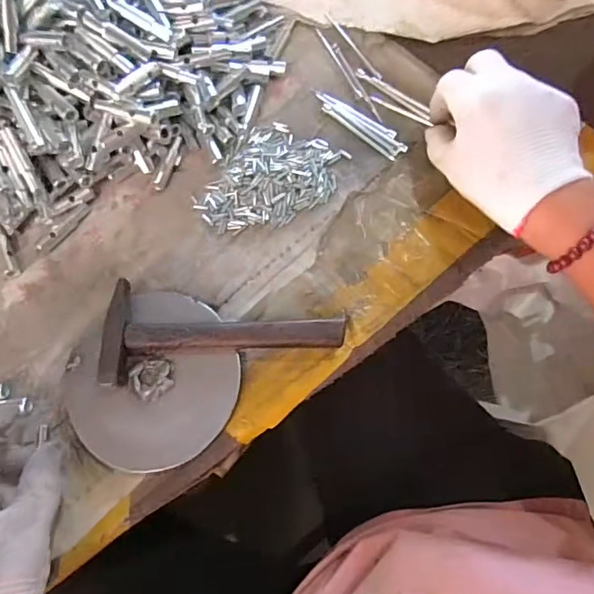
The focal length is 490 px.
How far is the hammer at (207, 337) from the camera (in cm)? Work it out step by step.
Opposite edges: (108, 306), (340, 347)
Real size across the line of sight ≈ 17.0 cm
Apparent size = √((340 - 108)² + (347 - 306)²) = 236 px
Depth = focal length · real size / apparent size = 490 · 17.0 / 236 = 35.3 cm
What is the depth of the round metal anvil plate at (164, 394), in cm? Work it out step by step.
Opposite edges: (151, 290), (151, 473)
Real size across the line of sight ≈ 13.3 cm
Apparent size = 473 - 290 = 183 px
Depth = focal length · real size / apparent size = 490 · 13.3 / 183 = 35.6 cm
